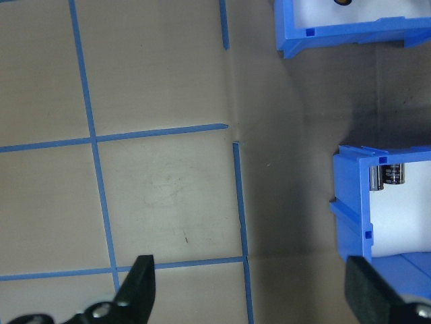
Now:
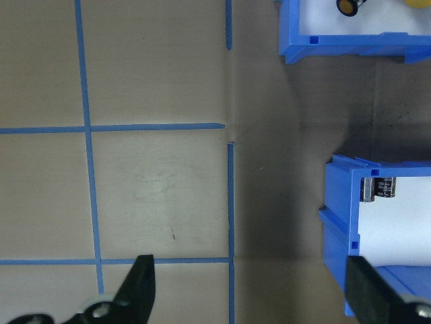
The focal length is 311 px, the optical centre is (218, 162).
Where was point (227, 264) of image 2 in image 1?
[241, 263]
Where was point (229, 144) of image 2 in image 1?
[234, 144]
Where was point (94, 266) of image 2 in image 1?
[110, 274]
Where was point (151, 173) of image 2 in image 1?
[159, 178]
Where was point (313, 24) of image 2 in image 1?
[308, 16]
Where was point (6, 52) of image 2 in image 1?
[8, 71]
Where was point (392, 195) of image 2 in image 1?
[402, 181]
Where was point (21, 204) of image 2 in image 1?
[35, 219]
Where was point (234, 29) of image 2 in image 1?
[230, 28]
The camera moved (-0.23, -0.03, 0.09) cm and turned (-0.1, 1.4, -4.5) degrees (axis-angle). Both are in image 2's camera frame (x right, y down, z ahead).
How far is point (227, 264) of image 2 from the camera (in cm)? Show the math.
Match in image 1: (241, 263)
Lens distortion: small
Corrected for the turn = (241, 263) rotated by (0.1, -1.4, 4.5) degrees = (225, 263)
Disparity in x = 225 - 227 = -2 px, too small to triangulate
Depth ≈ 55.8 cm
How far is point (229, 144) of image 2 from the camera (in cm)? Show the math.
Match in image 1: (234, 144)
Lens distortion: small
Corrected for the turn = (234, 144) rotated by (0.1, -1.4, 4.5) degrees = (228, 144)
Disparity in x = 228 - 229 = -1 px, too small to triangulate
Depth ≈ 52.5 cm
